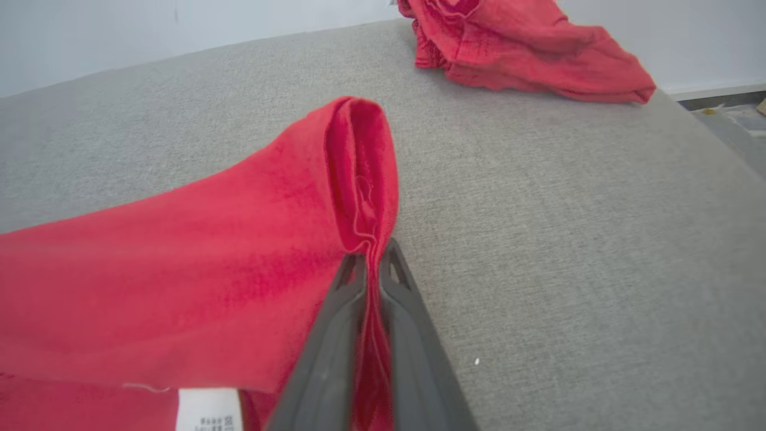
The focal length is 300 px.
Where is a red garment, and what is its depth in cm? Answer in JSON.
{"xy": [504, 43], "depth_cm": 18.7}
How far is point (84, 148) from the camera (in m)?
0.204
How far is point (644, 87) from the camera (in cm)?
19.9
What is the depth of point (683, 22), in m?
0.510
